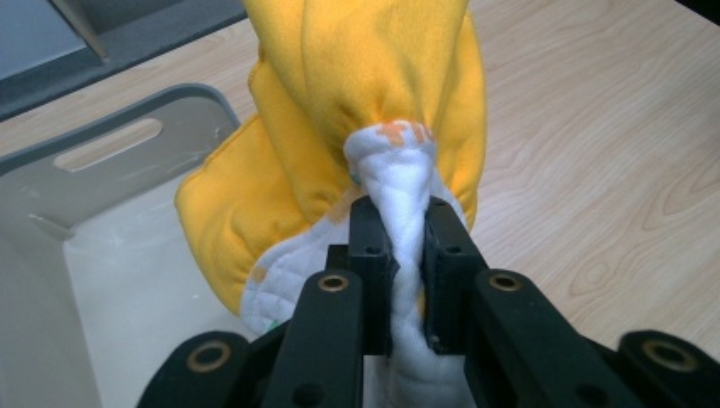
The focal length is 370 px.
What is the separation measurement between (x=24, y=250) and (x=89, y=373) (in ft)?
0.348

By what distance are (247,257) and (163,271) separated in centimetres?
20.1

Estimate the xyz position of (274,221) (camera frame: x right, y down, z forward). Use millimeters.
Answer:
(-34, 7, 147)

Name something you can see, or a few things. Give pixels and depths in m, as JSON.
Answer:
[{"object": "yellow cloth", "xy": [357, 94], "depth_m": 0.086}]

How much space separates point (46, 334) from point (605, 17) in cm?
64.1

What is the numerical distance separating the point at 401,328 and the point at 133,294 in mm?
297

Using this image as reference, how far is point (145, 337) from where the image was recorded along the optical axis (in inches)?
11.27

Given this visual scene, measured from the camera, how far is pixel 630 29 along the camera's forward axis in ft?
1.429

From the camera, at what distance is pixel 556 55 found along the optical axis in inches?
16.46

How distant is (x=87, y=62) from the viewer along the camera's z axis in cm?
120.5

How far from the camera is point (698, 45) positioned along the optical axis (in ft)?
1.386

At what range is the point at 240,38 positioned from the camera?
17.35 inches

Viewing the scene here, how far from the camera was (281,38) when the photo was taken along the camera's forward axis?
0.319ft

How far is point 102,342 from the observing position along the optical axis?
11.21 inches

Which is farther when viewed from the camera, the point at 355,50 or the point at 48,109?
the point at 48,109

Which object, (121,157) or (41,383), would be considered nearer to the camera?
(41,383)

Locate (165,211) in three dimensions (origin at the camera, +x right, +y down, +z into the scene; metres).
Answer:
(-0.177, 0.008, 0.336)

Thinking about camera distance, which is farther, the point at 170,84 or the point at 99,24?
the point at 99,24
